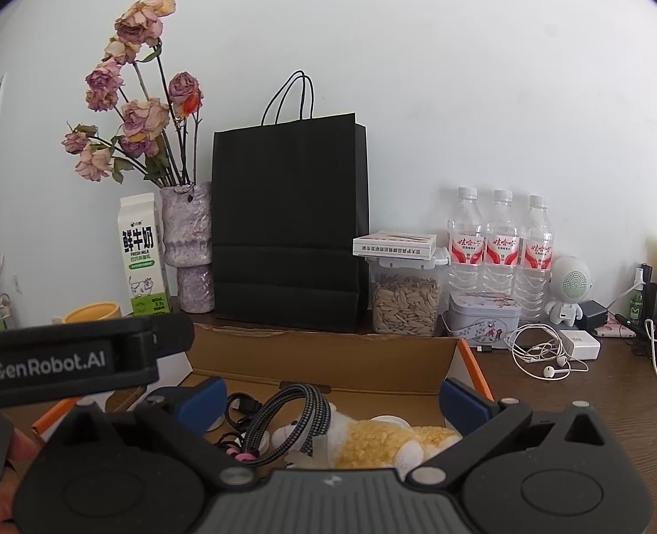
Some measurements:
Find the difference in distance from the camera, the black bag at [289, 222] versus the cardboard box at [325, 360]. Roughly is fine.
16cm
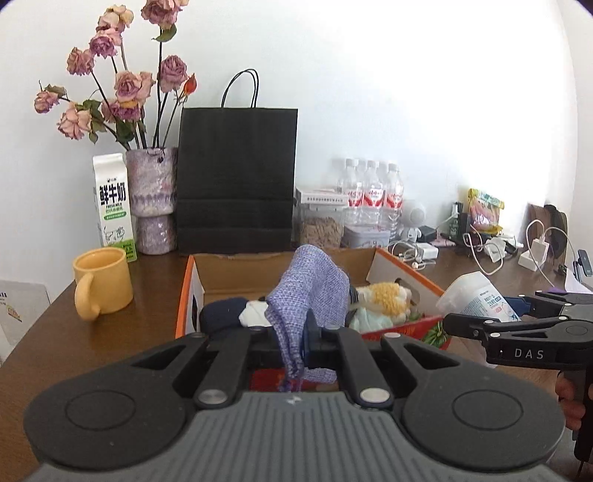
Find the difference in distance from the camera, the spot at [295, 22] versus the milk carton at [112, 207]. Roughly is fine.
7cm
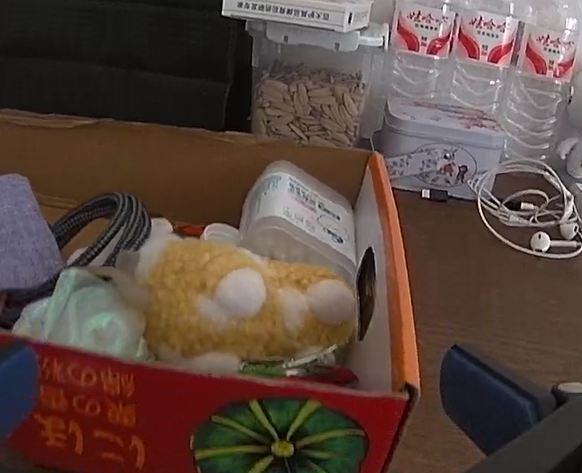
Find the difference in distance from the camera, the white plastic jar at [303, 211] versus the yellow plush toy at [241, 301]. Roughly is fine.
10cm
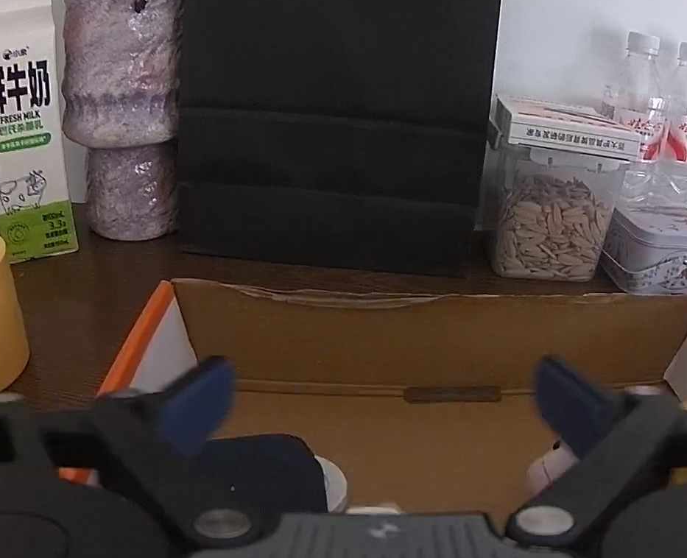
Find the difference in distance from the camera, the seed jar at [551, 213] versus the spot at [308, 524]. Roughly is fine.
37cm
